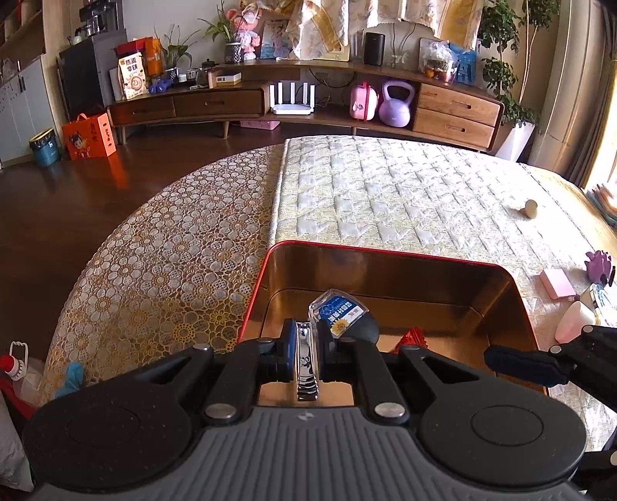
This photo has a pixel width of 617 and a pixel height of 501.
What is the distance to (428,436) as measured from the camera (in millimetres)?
49

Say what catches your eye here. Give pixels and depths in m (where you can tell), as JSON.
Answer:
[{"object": "worktop", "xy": [162, 251], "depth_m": 0.283}, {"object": "red-rimmed tin", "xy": [385, 254], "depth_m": 0.191}, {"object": "metal nail clipper", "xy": [306, 362]}]

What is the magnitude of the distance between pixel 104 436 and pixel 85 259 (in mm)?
1259

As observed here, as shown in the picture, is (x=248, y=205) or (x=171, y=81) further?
(x=171, y=81)

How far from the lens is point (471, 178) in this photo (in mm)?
410

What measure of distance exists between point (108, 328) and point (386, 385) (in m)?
0.247

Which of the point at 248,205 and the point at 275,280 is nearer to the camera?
the point at 275,280

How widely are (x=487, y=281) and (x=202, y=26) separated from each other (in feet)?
6.862

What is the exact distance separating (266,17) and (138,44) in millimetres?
922

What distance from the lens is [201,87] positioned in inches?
55.82

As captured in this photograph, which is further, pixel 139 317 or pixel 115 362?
pixel 139 317

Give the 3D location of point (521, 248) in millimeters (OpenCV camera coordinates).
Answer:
(277, -10, 294)

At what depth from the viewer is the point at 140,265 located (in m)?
0.266

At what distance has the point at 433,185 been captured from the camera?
38.1 centimetres

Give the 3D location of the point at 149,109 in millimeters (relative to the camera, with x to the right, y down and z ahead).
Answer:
(-1011, -956, 1500)

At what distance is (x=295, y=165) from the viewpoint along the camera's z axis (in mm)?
390

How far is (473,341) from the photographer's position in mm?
201

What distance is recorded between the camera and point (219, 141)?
1.625 meters
